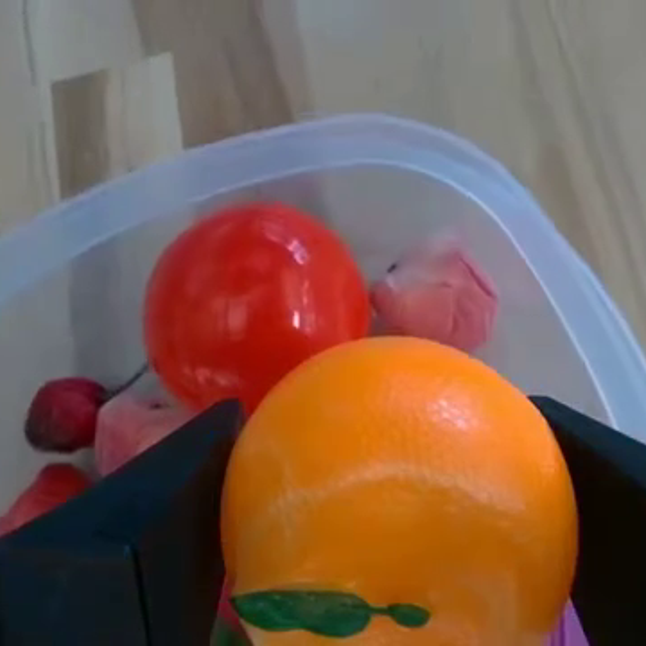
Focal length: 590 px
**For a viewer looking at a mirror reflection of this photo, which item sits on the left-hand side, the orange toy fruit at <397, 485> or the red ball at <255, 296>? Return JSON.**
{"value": "the orange toy fruit"}

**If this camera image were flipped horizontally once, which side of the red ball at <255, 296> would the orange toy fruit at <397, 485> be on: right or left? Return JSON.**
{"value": "left"}

